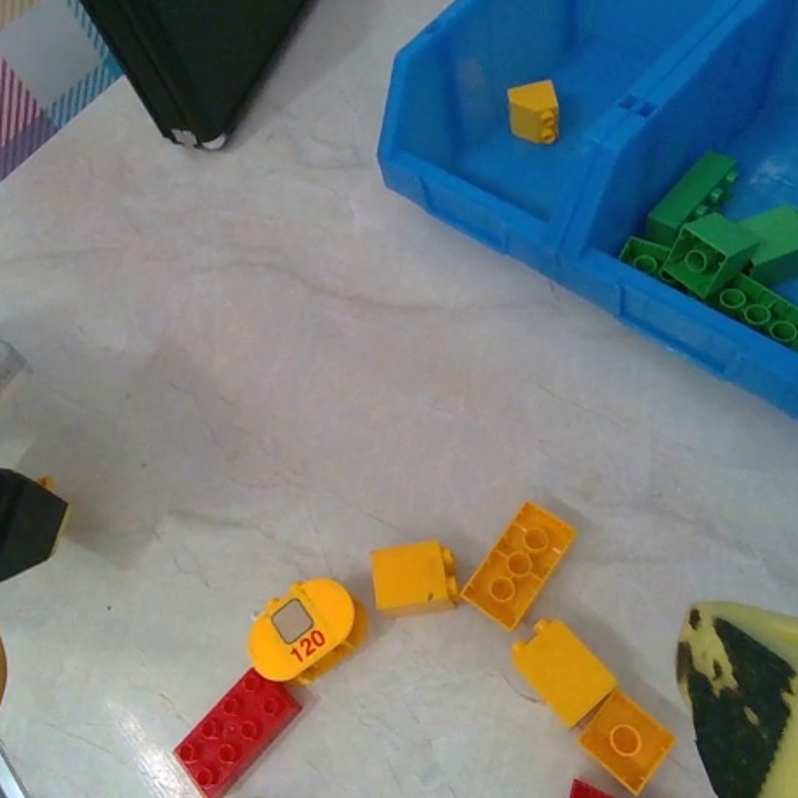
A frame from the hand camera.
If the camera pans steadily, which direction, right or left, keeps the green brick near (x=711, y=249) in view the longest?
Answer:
right
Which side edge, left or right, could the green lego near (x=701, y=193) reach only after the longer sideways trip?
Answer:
left
